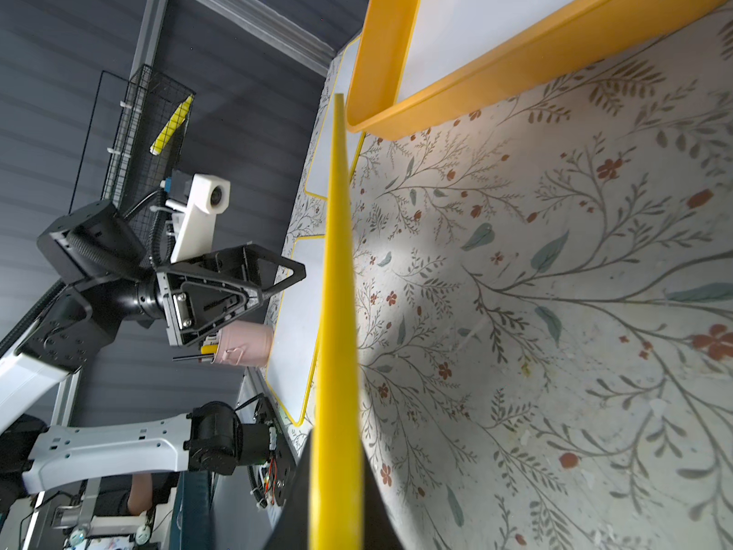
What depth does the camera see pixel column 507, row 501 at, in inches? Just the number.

8.7

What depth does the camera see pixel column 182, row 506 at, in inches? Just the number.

30.6

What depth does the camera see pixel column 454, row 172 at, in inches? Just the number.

12.8

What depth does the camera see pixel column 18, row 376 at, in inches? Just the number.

11.2

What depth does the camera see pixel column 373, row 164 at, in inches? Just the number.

18.3

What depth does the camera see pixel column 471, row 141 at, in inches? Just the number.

12.4

